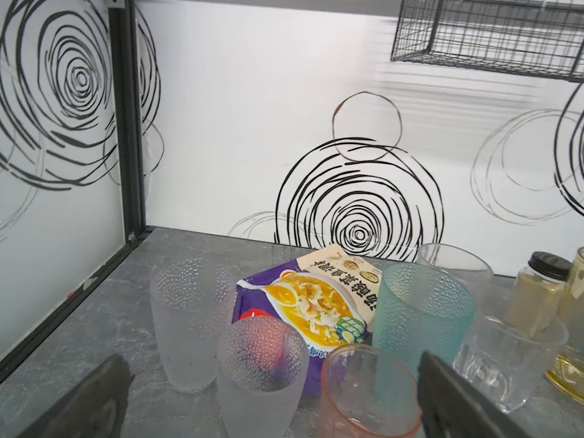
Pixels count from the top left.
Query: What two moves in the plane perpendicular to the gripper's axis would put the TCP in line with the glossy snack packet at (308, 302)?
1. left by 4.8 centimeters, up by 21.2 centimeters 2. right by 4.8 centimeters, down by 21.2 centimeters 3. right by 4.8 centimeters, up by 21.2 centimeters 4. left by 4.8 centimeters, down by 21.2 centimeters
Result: 2
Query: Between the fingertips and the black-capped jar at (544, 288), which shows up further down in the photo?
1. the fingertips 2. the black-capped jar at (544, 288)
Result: 1
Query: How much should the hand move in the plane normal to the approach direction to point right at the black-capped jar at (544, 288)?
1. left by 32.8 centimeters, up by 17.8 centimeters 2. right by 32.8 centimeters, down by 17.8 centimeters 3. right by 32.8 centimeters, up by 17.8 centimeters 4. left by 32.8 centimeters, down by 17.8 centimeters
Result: 2
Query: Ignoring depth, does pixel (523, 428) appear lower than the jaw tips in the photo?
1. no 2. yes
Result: 2
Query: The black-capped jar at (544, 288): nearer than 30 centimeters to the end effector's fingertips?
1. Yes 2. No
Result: 2
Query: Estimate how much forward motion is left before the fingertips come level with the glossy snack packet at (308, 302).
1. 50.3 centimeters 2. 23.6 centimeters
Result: 2
